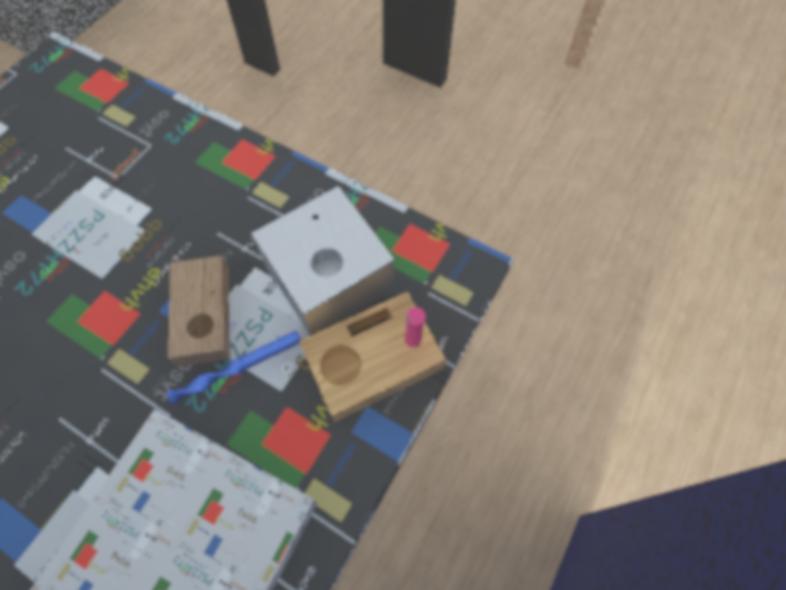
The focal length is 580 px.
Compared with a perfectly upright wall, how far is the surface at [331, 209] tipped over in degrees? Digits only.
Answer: 90
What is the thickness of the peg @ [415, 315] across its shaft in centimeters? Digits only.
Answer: 1.5
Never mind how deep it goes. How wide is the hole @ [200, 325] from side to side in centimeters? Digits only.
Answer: 2.4
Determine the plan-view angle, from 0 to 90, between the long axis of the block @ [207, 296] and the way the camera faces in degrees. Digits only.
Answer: 10
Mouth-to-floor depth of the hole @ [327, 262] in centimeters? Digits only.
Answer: 2.1
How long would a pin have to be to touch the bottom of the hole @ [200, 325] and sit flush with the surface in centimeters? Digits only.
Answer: 2.1
